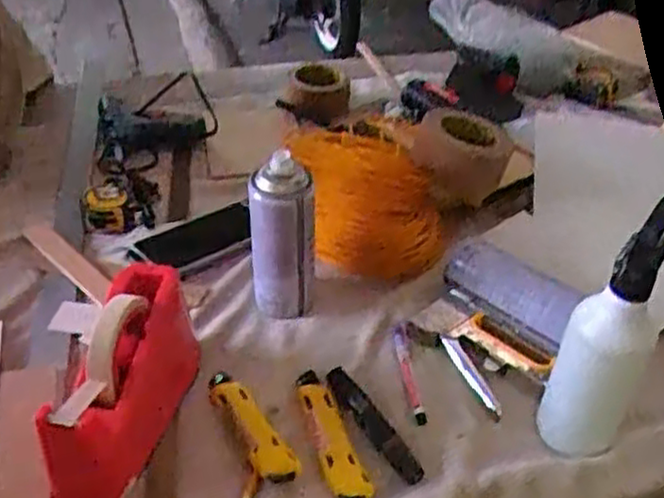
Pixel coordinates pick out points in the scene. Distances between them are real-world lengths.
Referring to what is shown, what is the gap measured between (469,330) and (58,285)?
0.455m

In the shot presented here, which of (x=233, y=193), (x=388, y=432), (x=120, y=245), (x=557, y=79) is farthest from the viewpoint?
(x=557, y=79)

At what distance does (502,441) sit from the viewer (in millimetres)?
674

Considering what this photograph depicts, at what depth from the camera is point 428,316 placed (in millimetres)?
791

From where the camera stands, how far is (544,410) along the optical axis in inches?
26.30

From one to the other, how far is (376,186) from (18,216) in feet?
1.404

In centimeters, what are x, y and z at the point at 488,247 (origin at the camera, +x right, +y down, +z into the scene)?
(16.5, -0.2, 78.7)

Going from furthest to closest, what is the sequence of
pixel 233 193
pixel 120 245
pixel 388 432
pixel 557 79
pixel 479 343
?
pixel 557 79 → pixel 233 193 → pixel 120 245 → pixel 479 343 → pixel 388 432

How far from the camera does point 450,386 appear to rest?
0.732 meters

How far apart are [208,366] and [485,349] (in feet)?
0.918

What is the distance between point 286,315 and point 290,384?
10.1cm

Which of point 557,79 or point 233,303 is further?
point 557,79

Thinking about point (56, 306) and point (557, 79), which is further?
point (557, 79)

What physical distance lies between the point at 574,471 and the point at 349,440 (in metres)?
0.196

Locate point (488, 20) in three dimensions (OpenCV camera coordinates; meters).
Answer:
(0.252, -0.368, 1.207)

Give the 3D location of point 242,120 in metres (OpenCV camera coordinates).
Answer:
(-0.143, -0.205, 1.194)

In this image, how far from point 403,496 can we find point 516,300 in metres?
0.240

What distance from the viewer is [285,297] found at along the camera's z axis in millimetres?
786

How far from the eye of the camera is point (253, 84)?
1.173 m

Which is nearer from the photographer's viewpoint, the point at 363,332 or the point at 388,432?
the point at 388,432

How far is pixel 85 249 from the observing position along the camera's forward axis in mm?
872

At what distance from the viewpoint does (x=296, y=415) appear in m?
0.685

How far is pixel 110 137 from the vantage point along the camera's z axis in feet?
3.282
